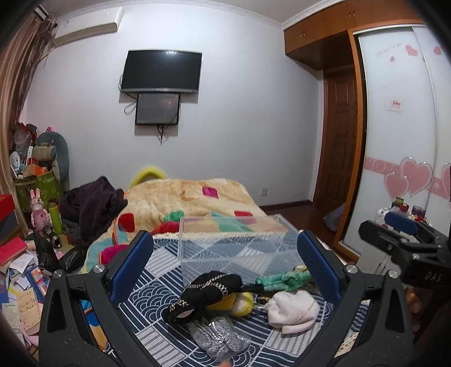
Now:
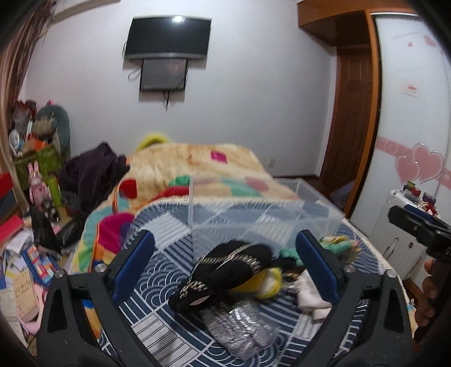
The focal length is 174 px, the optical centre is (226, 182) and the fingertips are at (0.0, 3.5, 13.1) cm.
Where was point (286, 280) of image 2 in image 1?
[260, 302]
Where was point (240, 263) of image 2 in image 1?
[213, 288]
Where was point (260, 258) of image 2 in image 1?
[229, 284]
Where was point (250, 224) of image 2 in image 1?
[232, 258]
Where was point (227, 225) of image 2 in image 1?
[212, 258]
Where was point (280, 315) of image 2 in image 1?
[253, 329]
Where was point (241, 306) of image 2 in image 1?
[218, 321]
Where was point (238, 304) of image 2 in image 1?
[215, 319]
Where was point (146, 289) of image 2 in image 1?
[145, 308]
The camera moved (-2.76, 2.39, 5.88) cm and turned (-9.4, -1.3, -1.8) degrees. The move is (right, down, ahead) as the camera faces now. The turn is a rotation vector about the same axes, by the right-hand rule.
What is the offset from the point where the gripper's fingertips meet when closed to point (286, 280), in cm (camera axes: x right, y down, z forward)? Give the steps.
Same point in image 1: (260, 302)
Lens distortion: too large to triangulate
Estimated depth ≈ 20.1 cm
Right of the camera ≈ 8.3 cm
Down from the camera ≈ 13.4 cm
Offset = (right, down, depth) - fingertips = (8.3, 13.4, 20.1) - (0.0, 3.5, 13.1) = (8.3, 9.9, 7.0) cm
Between the fingers? no
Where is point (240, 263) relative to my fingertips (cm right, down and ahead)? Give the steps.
Same point in image 1: (213, 288)
Lens distortion: too large to triangulate
Estimated depth ≈ 13.9 cm
Right of the camera ≈ 1.3 cm
Down from the camera ≈ 7.0 cm
Offset = (right, down, depth) - fingertips = (1.3, 7.0, 13.9) - (0.0, 3.5, 13.1) = (1.3, 3.5, 0.8) cm
Between the fingers? no
